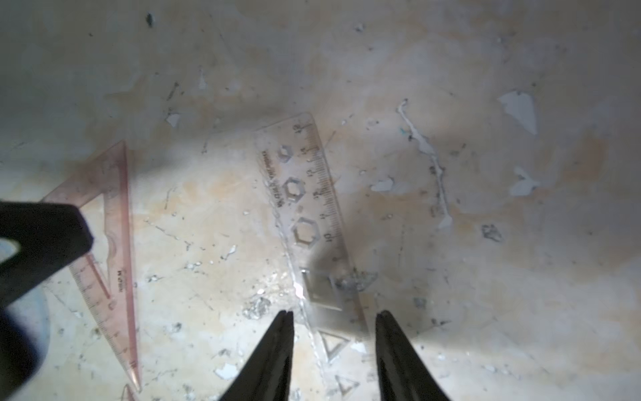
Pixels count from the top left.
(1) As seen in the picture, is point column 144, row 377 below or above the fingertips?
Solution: below
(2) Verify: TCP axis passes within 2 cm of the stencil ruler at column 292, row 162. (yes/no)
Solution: no
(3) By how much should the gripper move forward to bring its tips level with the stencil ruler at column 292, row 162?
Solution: 4.2 cm
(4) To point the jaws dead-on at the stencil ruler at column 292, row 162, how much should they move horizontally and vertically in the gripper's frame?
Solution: 1.9 cm left and 5.2 cm up
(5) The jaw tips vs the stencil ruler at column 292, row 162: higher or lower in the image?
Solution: lower
